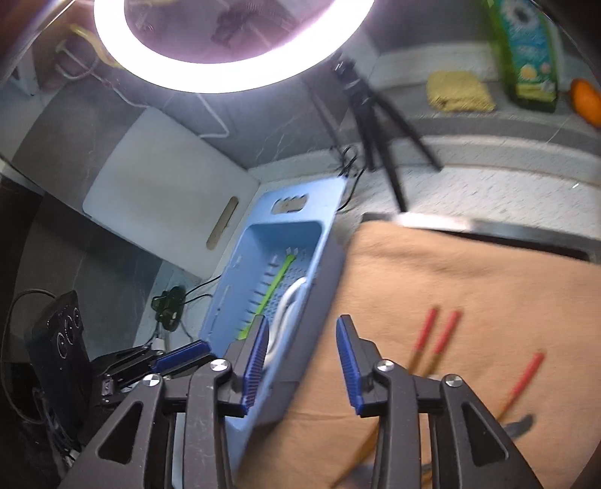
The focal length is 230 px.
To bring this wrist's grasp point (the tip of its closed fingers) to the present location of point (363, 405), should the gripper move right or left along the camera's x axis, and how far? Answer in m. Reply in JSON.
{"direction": "right", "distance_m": 0.018}

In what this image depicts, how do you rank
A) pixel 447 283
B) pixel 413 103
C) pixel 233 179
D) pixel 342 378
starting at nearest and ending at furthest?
1. pixel 447 283
2. pixel 342 378
3. pixel 413 103
4. pixel 233 179

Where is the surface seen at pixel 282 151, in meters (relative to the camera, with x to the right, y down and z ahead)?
(-0.040, -0.227, 0.439)

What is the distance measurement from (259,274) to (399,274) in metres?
0.238

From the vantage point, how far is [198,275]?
503 mm

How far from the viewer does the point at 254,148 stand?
456 millimetres

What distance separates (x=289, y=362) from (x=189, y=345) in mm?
106

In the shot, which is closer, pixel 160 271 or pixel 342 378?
pixel 342 378

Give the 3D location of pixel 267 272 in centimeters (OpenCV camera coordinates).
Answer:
(-6.0, 1.9, 39.8)

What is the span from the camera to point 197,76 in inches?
6.37

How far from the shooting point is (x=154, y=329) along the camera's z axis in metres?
0.573

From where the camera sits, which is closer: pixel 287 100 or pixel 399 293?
pixel 399 293

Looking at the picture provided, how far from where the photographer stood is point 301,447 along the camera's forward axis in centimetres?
19.9

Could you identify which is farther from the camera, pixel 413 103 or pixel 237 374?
pixel 413 103

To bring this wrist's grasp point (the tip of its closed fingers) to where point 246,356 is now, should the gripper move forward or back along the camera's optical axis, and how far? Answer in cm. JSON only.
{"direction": "back", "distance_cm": 4.0}

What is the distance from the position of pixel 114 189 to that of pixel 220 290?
325mm

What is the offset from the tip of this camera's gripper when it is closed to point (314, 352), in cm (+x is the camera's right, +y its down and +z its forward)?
(1.4, 6.8, 12.6)

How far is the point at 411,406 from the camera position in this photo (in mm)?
54

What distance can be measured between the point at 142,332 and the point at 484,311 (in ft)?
2.775

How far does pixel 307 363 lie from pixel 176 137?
516 millimetres

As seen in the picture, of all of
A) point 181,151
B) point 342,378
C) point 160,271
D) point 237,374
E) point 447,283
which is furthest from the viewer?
point 160,271

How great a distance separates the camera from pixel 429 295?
20.0 centimetres

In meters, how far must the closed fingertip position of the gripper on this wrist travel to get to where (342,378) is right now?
0.127

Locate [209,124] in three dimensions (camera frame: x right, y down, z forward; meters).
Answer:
(-0.198, -0.292, 0.405)

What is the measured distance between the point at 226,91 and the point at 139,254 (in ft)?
2.116

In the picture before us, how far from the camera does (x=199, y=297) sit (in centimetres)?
51.4

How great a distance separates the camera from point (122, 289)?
0.584 meters
